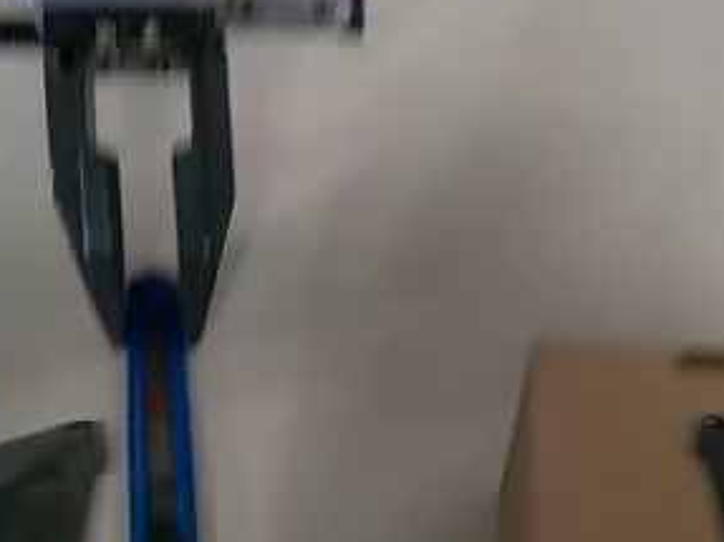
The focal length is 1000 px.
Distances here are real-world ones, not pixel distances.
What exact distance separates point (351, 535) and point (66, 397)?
7.9 cm

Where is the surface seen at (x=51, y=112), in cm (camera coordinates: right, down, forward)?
(-7.4, -3.8, 24.2)

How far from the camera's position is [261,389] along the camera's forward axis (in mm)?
244

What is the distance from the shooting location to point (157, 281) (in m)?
0.260

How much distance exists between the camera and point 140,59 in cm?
24.4

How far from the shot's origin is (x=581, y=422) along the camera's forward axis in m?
0.177

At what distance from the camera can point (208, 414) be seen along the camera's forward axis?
9.43 inches

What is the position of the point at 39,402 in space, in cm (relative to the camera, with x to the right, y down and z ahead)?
(-8.0, 3.2, 24.2)

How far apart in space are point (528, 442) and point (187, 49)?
126 mm

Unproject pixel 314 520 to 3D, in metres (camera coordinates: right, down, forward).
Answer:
(-0.011, 0.057, 0.222)

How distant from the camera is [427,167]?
293 mm

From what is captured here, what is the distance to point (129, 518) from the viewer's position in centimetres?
22.1

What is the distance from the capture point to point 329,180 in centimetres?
28.9

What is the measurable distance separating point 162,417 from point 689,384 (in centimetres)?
12.2

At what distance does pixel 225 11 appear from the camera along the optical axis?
231 millimetres
